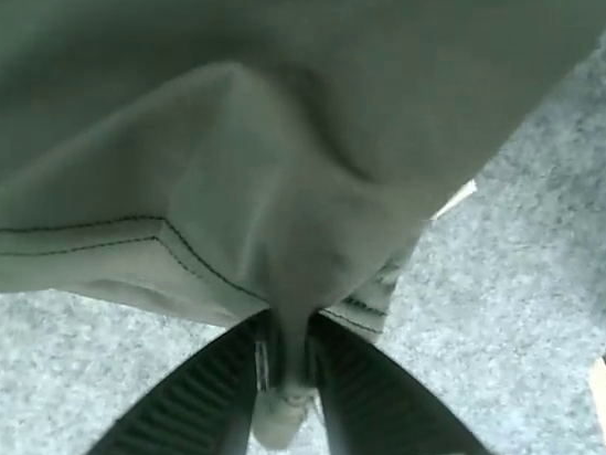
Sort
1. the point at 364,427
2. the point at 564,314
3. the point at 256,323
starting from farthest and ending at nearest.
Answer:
the point at 564,314, the point at 256,323, the point at 364,427

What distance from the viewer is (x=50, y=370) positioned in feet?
0.530

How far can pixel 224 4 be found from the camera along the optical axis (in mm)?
121

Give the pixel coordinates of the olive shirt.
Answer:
[291,138]

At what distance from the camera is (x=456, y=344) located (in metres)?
0.192

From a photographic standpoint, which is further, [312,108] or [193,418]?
[312,108]

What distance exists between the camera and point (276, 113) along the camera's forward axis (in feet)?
0.437

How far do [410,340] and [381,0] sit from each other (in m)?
0.118

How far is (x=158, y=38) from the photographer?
119 millimetres

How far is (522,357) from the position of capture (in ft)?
0.659

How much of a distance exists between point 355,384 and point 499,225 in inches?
3.88

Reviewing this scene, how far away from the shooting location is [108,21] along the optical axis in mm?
114

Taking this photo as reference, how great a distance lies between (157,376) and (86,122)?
9.0cm

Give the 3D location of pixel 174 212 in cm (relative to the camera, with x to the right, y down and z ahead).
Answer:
(-3.5, -0.4, 13.9)

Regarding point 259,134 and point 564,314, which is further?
point 564,314

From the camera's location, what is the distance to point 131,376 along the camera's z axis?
0.552 feet

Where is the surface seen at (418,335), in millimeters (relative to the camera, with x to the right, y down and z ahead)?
(44, 41, 186)
